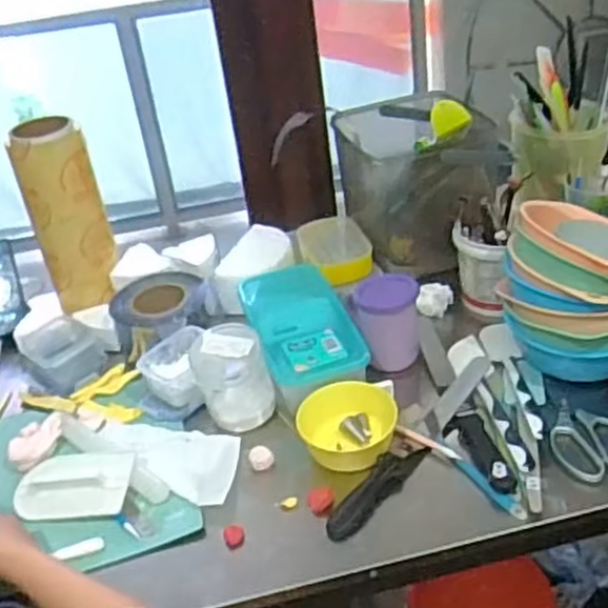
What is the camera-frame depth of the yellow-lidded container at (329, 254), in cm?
120.8
